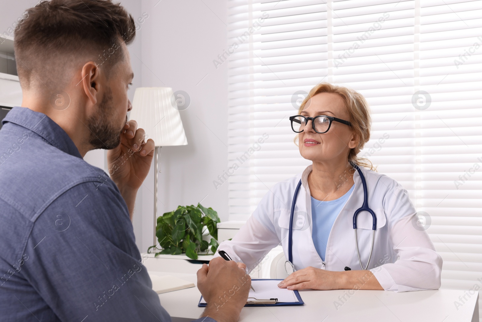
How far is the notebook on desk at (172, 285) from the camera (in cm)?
136.4
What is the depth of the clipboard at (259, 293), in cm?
110.9
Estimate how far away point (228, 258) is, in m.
1.349
